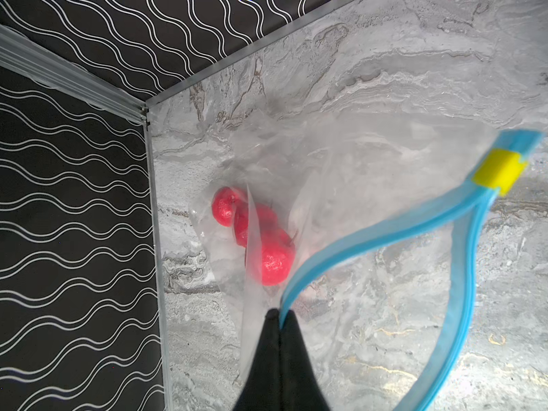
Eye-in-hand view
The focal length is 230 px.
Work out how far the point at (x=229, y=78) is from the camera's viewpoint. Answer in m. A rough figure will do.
0.41 m.

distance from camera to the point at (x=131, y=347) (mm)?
431 mm.

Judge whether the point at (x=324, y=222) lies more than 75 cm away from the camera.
No.

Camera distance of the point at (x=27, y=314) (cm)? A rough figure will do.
32 cm.

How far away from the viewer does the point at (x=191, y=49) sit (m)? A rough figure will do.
0.42 m.

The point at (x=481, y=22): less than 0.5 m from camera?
Yes.

